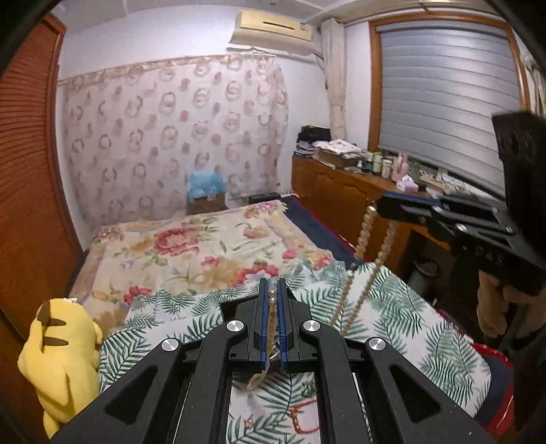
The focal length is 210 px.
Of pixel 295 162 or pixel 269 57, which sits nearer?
pixel 269 57

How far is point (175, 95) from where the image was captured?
1.47 meters

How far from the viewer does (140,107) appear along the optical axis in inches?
53.59

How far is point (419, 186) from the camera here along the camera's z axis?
4.343ft

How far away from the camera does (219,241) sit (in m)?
1.13

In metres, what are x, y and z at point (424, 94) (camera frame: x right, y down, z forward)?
(1.260, -1.152, 1.111)

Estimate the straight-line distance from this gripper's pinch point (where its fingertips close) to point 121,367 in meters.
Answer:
0.34

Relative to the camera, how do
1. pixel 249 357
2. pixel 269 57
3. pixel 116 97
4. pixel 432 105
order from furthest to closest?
pixel 269 57 → pixel 116 97 → pixel 432 105 → pixel 249 357

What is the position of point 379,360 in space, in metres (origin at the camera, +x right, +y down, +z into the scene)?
(0.037, 0.045, 0.056)

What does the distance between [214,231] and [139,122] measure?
1324 millimetres

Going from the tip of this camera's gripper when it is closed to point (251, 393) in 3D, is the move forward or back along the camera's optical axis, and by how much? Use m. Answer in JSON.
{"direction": "forward", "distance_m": 0.112}

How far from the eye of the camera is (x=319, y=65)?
1.86 metres

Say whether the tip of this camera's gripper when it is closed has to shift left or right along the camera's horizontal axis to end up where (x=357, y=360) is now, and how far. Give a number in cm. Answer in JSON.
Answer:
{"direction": "right", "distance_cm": 3.2}

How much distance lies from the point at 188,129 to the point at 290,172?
48.92 inches

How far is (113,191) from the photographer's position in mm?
1569

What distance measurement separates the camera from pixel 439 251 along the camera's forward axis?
51.45 inches

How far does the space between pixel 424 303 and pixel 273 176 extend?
205.5cm

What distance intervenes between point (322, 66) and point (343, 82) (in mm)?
457

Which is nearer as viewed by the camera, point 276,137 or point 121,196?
point 121,196

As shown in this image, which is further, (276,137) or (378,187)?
(276,137)

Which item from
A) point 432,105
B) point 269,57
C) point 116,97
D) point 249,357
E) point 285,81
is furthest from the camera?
point 285,81

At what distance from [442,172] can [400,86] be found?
86.7 cm

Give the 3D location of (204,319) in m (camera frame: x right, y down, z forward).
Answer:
(-0.128, 0.163, 0.357)

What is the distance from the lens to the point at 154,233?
1.14 metres

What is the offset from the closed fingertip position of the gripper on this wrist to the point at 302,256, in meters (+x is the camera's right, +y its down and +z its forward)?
(0.147, 0.083, 0.884)

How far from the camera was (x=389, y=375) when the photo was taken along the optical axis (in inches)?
1.92

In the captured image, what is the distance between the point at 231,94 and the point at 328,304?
2026 mm
